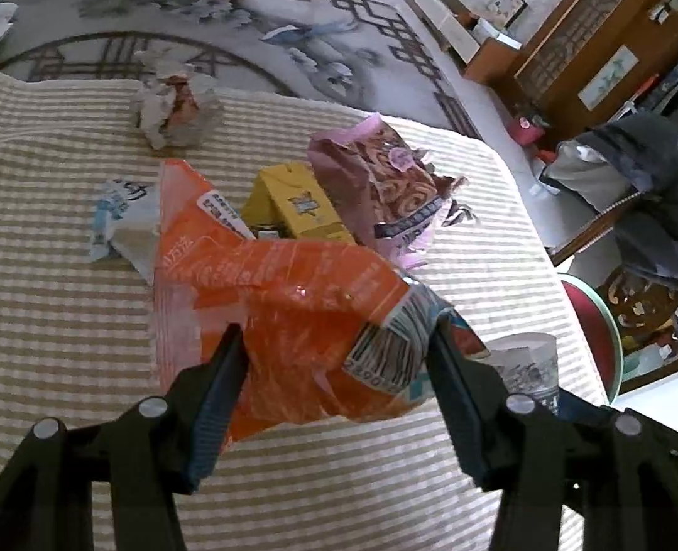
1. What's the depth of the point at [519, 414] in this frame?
7.5cm
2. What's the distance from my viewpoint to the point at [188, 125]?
25.8cm
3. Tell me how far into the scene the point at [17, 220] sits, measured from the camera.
20.0cm
